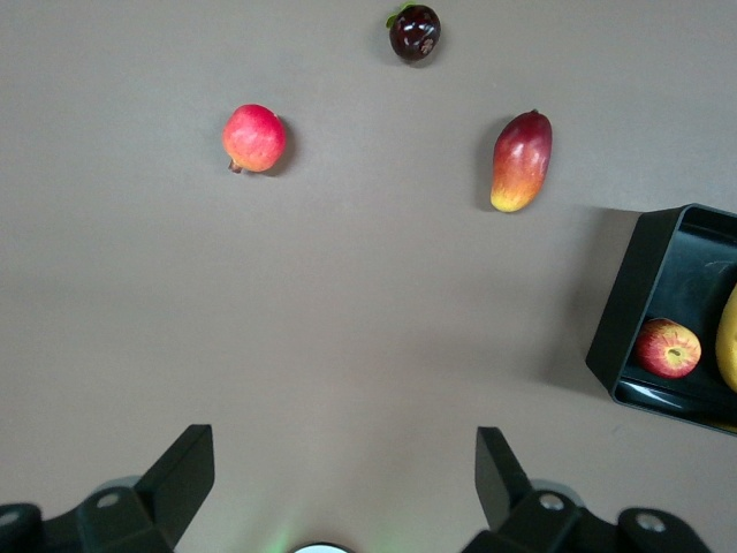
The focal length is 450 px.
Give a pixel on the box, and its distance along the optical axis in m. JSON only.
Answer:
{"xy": [645, 300], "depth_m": 0.505}

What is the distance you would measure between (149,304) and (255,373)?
0.602 feet

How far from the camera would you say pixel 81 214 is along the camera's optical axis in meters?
0.629

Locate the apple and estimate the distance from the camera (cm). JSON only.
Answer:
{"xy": [669, 348], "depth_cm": 54.6}

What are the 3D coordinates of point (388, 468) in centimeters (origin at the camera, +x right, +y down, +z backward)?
(2.5, 27.9, -66.4)

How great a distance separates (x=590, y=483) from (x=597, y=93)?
54.2 cm

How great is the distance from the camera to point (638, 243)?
1.846 ft

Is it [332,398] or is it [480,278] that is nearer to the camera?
[480,278]

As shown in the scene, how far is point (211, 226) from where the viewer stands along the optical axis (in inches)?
24.44

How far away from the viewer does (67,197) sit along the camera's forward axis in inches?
24.65

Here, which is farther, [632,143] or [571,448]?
[571,448]

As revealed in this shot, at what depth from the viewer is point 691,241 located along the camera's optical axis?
1.922 ft

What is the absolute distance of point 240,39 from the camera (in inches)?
22.73

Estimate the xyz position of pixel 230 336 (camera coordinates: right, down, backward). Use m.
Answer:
(-0.205, 0.080, -0.646)

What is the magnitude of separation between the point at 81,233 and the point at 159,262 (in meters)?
0.121

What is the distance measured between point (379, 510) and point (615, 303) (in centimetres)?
45.4

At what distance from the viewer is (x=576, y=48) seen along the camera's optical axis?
1.822ft

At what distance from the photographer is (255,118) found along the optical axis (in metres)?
0.528

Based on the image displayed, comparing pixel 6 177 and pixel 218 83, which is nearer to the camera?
pixel 218 83
